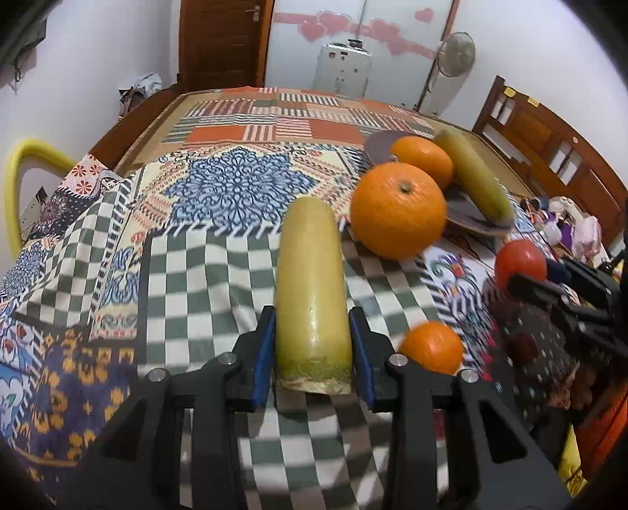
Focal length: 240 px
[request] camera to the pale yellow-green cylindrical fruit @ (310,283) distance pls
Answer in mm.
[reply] 110 millimeters
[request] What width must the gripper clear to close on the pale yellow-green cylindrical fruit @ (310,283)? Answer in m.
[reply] 0.034 meters
